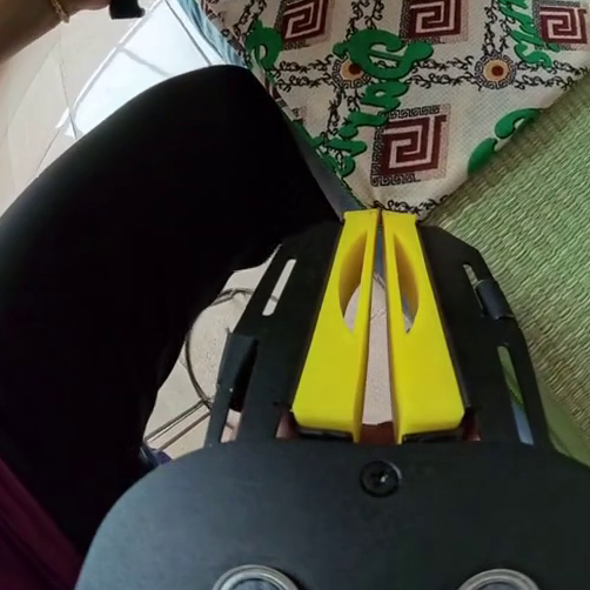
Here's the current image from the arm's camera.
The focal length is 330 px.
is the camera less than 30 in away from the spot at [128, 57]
No.
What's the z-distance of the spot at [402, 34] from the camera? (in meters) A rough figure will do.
0.19 m.
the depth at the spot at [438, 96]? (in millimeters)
190 mm.
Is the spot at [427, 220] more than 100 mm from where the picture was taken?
Yes.
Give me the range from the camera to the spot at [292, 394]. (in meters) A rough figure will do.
0.07 m.
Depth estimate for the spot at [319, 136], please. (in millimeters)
232 mm.
